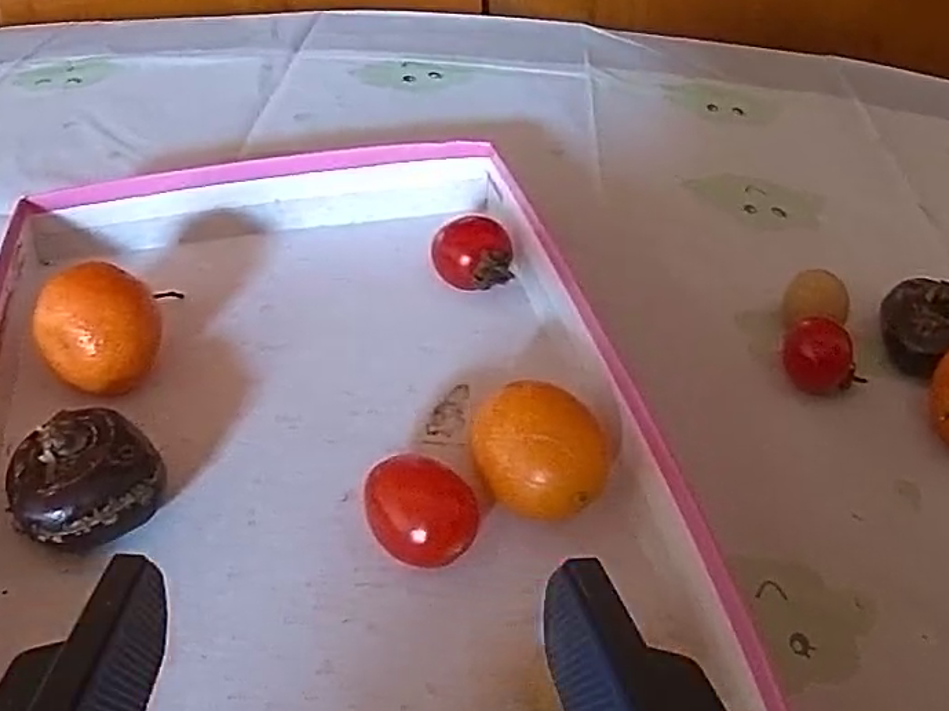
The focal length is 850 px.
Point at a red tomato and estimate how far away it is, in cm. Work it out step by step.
Location: (423, 510)
Edges: (365, 511), (480, 511)
Size in the image = 480 - 365 = 115 px
Actual size ≈ 2.8 cm
Distance = focal length × actual size / size in the image = 850 × 2.8 / 115 = 20.7 cm
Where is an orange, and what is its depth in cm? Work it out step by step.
Location: (94, 324)
Edges: (68, 383), (124, 271)
Size in the image = √((124 - 68)² + (383 - 271)²) = 125 px
Actual size ≈ 3.8 cm
Distance = focal length × actual size / size in the image = 850 × 3.8 / 125 = 25.8 cm
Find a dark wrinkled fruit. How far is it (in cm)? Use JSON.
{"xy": [86, 480], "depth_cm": 20.9}
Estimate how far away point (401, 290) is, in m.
0.300
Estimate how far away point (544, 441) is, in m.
0.210
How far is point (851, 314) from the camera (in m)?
0.292
